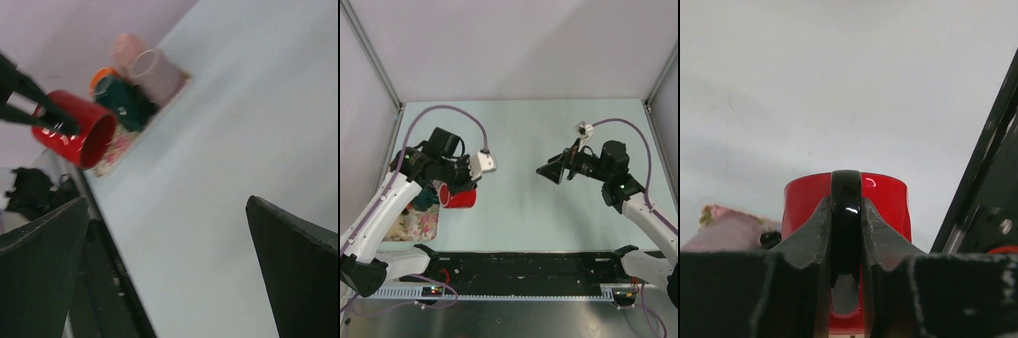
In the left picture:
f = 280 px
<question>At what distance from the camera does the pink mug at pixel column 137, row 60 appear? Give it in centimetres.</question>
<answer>55.9 centimetres</answer>
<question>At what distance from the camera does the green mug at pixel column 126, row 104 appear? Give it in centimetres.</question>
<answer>54.8 centimetres</answer>
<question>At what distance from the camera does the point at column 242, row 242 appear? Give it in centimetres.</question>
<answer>36.4 centimetres</answer>
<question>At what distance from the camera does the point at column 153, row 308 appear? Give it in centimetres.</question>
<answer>39.6 centimetres</answer>
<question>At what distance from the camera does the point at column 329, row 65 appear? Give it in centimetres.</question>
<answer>40.4 centimetres</answer>
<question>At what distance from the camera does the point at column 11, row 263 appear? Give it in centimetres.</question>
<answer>7.8 centimetres</answer>
